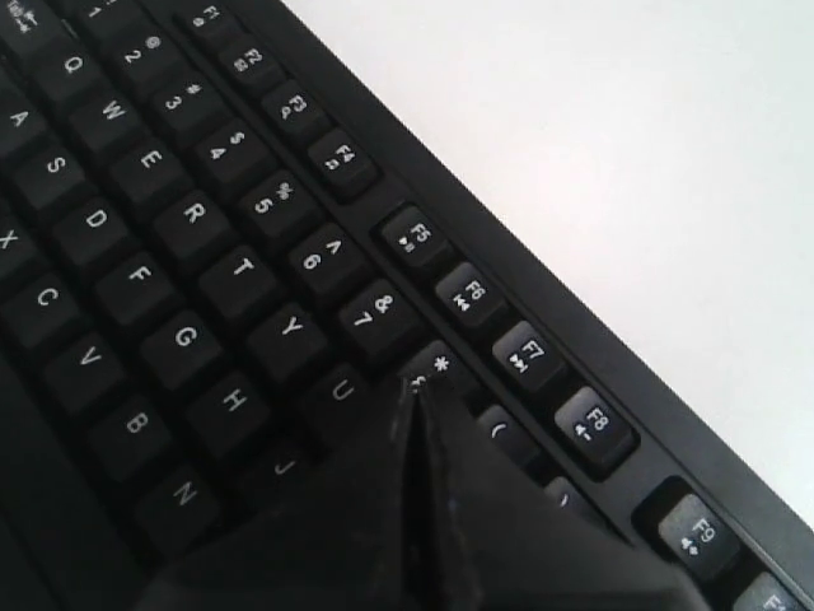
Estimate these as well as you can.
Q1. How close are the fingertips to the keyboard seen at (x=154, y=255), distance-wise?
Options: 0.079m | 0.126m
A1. 0.079m

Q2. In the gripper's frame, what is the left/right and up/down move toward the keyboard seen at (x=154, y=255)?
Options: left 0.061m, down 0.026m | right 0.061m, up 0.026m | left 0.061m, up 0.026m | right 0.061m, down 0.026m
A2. left 0.061m, up 0.026m

